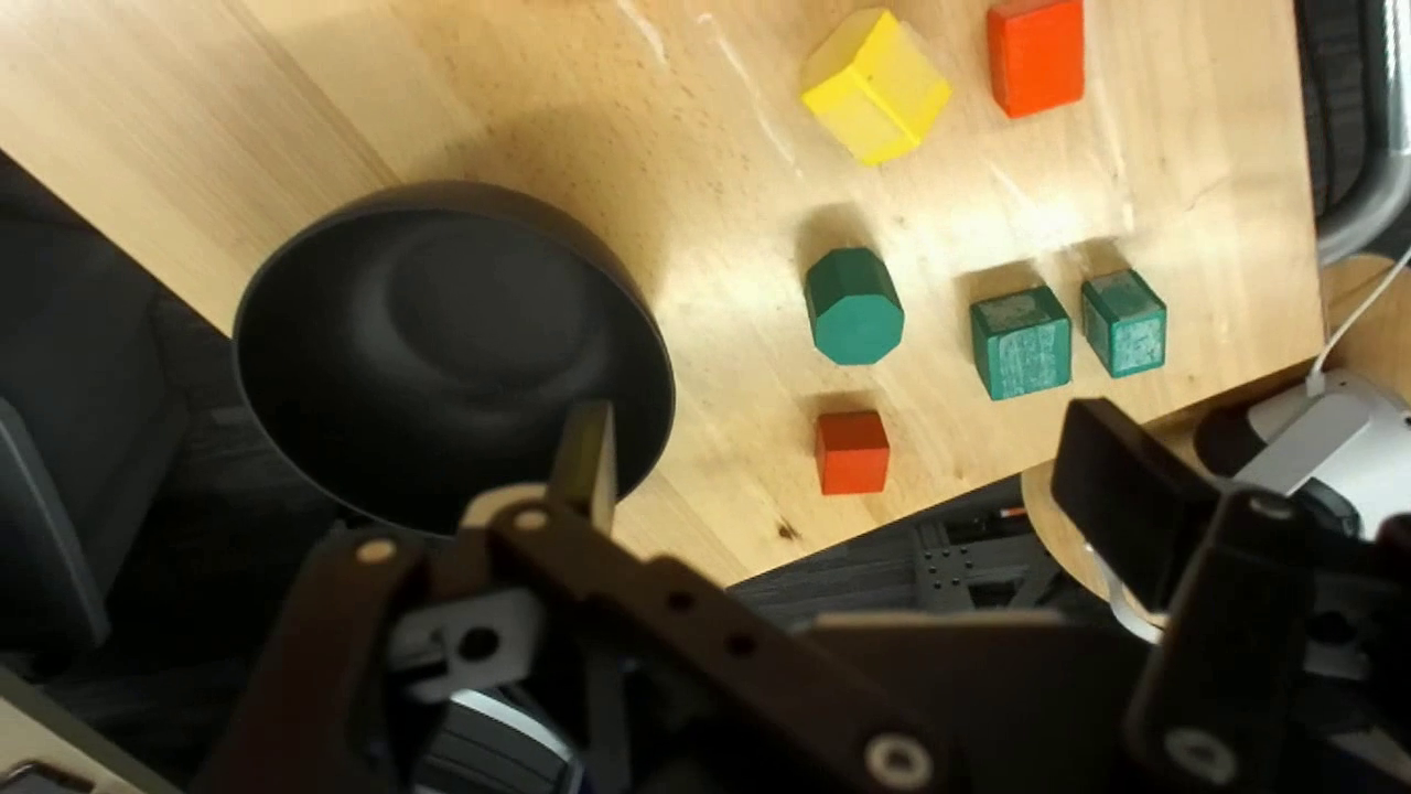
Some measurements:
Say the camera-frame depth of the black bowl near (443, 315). Looks like 36.8 cm.
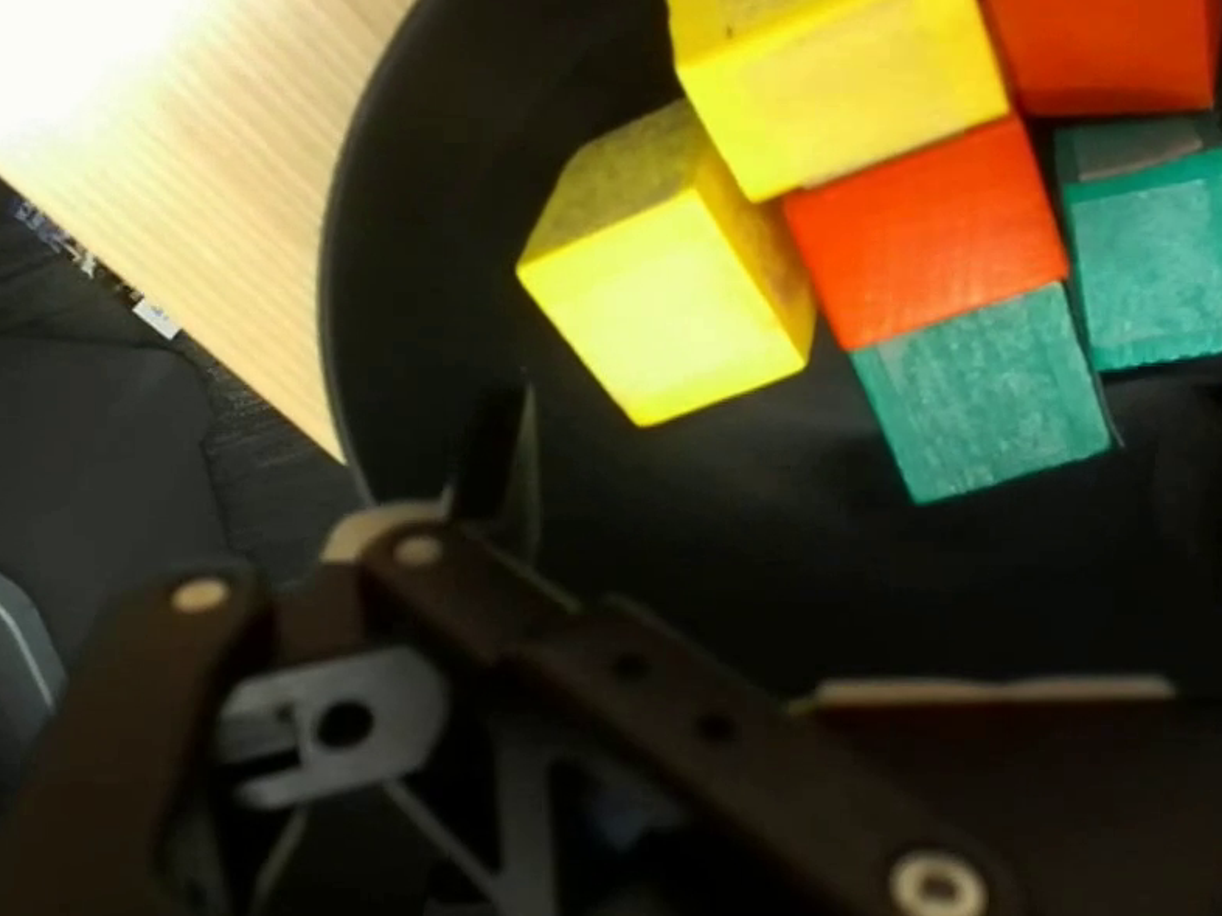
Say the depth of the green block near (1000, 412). Looks like 18.1 cm.
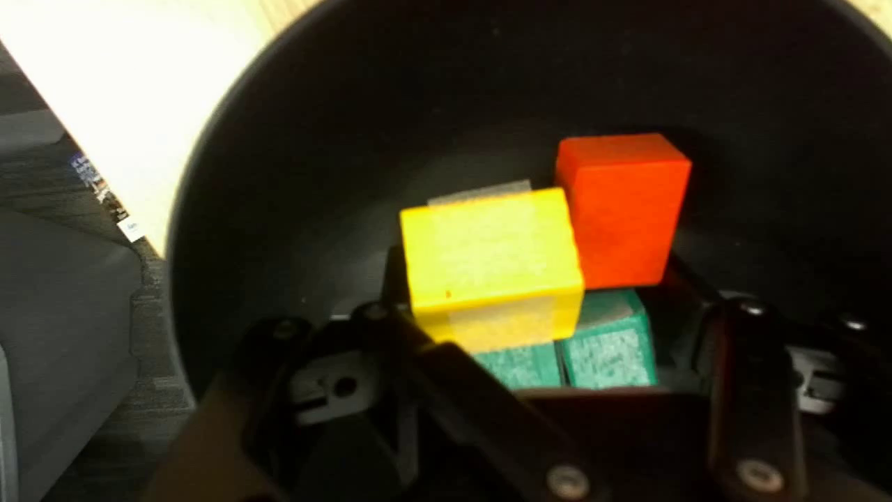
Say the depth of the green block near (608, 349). Looks like 14.6 cm.
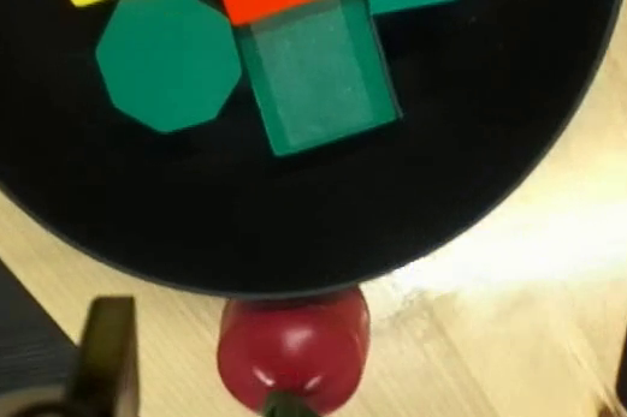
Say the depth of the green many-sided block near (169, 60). Looks like 23.2 cm.
